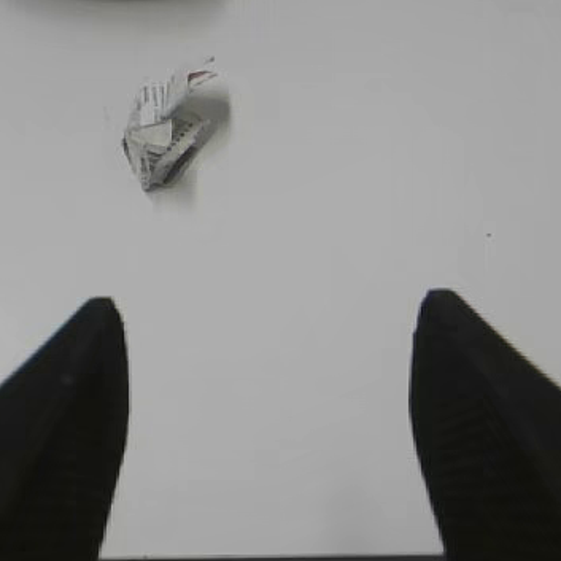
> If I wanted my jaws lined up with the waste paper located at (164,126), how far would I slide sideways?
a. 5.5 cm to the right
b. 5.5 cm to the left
b.
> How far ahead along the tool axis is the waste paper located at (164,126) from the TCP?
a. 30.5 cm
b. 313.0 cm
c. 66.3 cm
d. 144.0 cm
a.
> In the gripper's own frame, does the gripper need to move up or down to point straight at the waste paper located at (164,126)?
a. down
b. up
a.
